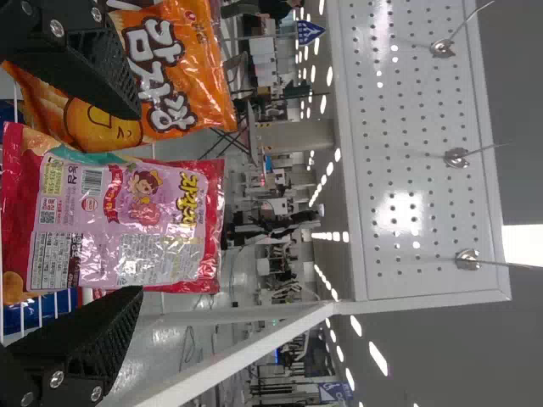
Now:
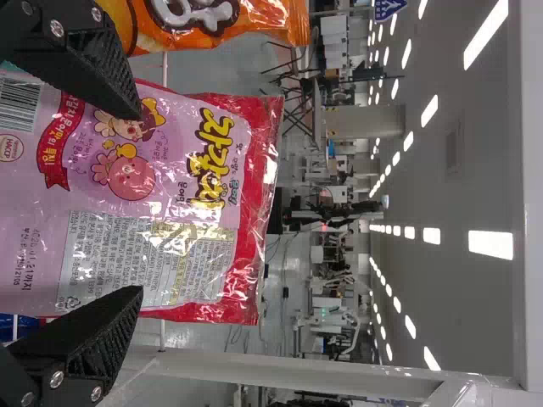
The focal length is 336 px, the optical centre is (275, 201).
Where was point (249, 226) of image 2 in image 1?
[211, 235]
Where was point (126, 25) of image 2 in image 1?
[137, 132]
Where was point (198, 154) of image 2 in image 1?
[181, 198]
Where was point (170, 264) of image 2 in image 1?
[170, 258]
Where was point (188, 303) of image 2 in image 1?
[180, 281]
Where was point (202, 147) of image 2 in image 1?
[183, 194]
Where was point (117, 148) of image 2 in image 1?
[140, 199]
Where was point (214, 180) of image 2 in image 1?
[190, 211]
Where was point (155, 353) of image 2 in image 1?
[159, 316]
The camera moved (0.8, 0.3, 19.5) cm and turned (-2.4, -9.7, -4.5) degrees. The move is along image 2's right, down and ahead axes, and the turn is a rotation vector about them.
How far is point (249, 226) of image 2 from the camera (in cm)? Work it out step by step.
Same point in image 1: (211, 235)
Lens distortion: small
With the camera's turn undone = (211, 235) rotated by (2.4, 9.7, 4.5) degrees = (267, 218)
Shift in x = 267 − 249 = 18 px
Pixels from centre = 267 − 275 = -8 px
Depth = (focal length × move right − pixels from centre × move ahead) / shift = (336 × 0.8 − (-8) × 19.5) / 18 = (268.8 − (-156)) / 18 = 424.8 / 18 = 23.6 cm
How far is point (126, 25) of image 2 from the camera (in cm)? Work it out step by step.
Same point in image 1: (137, 132)
Lens distortion: small
With the camera's turn undone = (137, 132) rotated by (2.4, 9.7, 4.5) degrees = (205, 113)
Shift in y = 113 − 25 = 88 px
Pixels from centre = 113 − 201 = -88 px
Depth = (focal length × move down − pixels from centre × move ahead) / shift = (336 × 0.3 − (-88) × 19.5) / 88 = (100.8 − (-1716)) / 88 = 1816.8 / 88 = 20.6 cm
